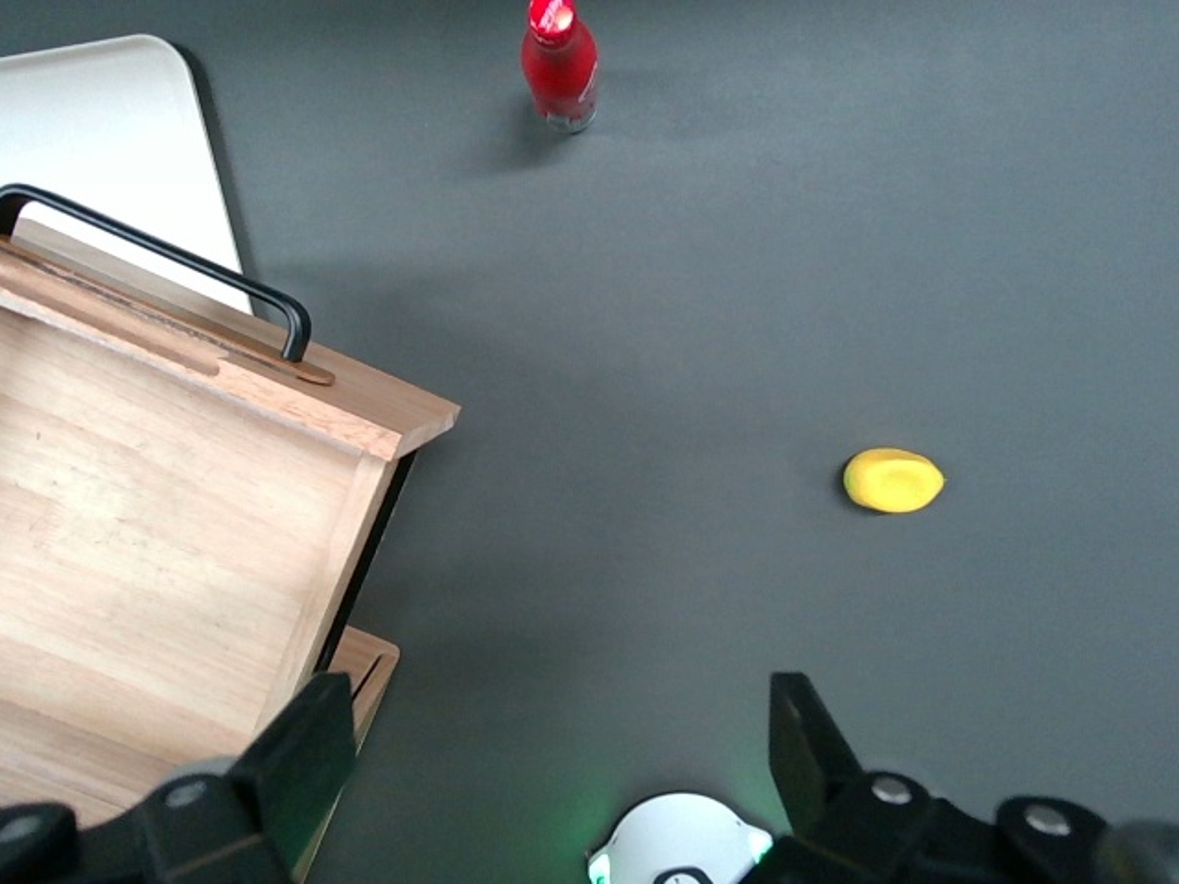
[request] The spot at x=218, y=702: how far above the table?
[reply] 8.2 inches
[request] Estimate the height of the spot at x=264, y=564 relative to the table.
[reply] 8.1 inches
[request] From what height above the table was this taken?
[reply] 24.9 inches
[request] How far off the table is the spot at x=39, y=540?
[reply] 8.1 inches
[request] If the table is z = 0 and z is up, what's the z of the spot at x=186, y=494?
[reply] 8.0 inches
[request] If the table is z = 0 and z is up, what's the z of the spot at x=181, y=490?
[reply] 8.0 inches
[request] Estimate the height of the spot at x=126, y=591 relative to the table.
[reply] 8.1 inches
